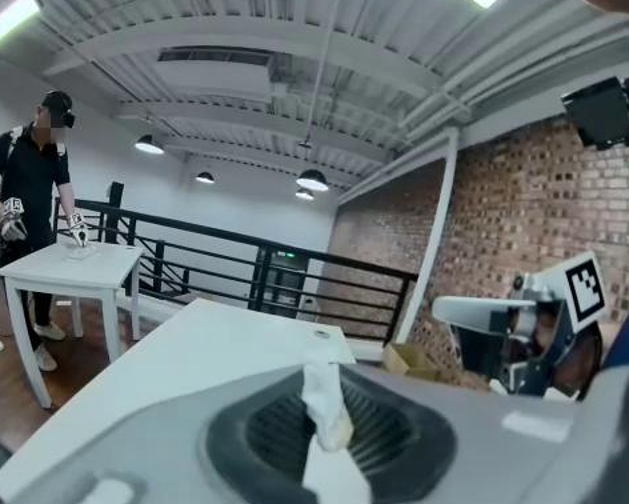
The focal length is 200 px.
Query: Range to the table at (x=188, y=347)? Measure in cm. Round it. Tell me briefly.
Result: Measured from the camera, the table at (x=188, y=347) is 42 cm away.
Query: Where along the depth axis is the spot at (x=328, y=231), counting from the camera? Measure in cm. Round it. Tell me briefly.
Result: From the lens, the spot at (x=328, y=231) is about 631 cm away.
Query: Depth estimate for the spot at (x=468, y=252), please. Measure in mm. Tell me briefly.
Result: Looking through the camera, the spot at (x=468, y=252) is about 1451 mm away.
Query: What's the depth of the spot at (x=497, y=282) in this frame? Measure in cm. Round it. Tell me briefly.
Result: In camera coordinates, the spot at (x=497, y=282) has a depth of 112 cm.
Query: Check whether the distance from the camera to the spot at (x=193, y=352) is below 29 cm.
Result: No
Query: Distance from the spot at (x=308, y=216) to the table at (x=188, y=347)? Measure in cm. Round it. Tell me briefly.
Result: Straight-line distance, the table at (x=188, y=347) to the spot at (x=308, y=216): 594 cm.
